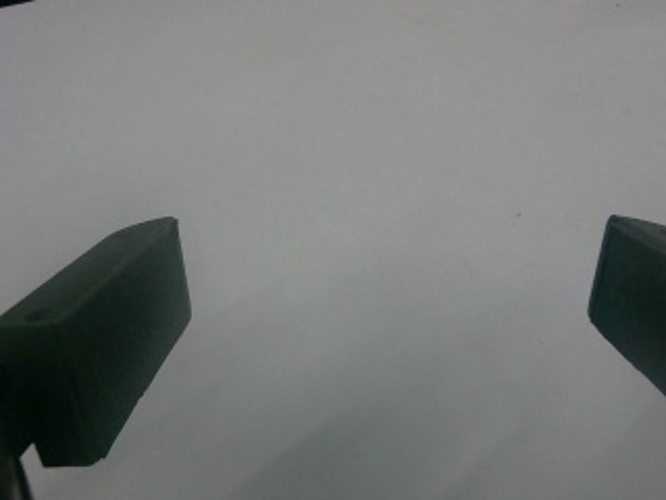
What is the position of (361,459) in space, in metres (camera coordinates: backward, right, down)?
(-0.121, 0.008, 0.057)

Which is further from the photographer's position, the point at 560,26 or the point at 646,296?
the point at 560,26

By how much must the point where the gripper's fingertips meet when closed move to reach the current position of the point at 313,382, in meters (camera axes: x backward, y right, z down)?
(-0.026, -0.023, 0.034)

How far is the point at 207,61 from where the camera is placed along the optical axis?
0.930 feet

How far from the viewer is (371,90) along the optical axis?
251mm

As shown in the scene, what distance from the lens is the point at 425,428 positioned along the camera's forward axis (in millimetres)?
126

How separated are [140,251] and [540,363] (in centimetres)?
11.9

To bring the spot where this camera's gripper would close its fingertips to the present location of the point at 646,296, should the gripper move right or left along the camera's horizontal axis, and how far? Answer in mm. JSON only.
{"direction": "right", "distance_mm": 38}

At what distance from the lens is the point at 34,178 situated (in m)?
0.212

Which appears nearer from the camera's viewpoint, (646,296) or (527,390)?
(646,296)

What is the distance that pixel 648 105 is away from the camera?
23.2 cm

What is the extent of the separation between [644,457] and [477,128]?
6.29 inches

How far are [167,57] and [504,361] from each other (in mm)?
270

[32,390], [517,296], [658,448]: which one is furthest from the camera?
[517,296]

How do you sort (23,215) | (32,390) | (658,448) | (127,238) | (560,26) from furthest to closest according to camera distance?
(560,26) > (23,215) > (658,448) > (127,238) > (32,390)

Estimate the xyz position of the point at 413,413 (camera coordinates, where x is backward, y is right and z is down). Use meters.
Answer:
(-0.129, 0.023, 0.047)

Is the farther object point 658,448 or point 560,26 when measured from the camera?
point 560,26

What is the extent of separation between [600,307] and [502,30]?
0.271 metres

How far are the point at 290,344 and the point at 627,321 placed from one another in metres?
0.097

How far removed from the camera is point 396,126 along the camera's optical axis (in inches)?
8.96

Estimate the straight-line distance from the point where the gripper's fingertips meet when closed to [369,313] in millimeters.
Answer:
44

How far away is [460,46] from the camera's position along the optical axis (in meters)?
0.282

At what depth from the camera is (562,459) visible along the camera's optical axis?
4.63 inches

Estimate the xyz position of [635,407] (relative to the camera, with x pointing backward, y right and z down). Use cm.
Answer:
(-12.6, 8.8, 4.6)

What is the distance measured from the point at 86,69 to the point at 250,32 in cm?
10.6

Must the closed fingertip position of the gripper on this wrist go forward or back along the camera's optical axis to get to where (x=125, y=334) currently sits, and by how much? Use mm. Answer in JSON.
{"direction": "back", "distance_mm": 37}

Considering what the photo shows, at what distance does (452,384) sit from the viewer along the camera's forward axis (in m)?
0.134
